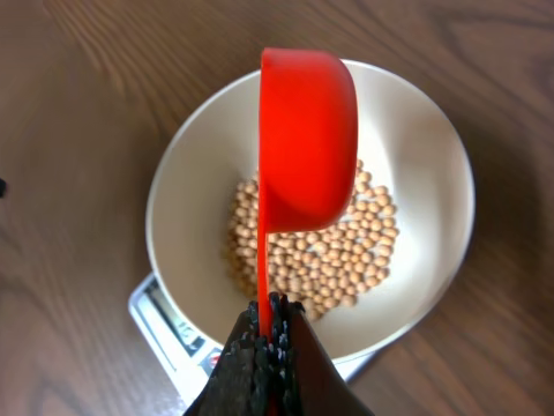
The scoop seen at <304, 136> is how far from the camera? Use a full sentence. The scoop seen at <304, 136> is at a depth of 9.9 centimeters.
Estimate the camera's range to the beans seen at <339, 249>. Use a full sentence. By my estimate, the beans seen at <339, 249> are 23.4 centimeters from the camera.
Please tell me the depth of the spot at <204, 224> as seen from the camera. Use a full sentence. Looking through the camera, the spot at <204, 224> is about 24.4 centimeters away.
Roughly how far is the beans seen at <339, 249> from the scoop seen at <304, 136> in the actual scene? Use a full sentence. The beans seen at <339, 249> and the scoop seen at <304, 136> sit about 14.5 centimeters from each other.
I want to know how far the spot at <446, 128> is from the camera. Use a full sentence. From the viewpoint of this photo, the spot at <446, 128> is 18.2 centimeters away.
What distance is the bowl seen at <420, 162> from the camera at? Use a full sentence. The camera depth at the bowl seen at <420, 162> is 20.8 centimeters.
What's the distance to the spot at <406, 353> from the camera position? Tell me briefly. The depth of the spot at <406, 353> is 24.4 centimeters.
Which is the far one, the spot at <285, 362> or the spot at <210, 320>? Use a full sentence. Given the spot at <285, 362> and the spot at <210, 320>, the farther one from the lens is the spot at <210, 320>.
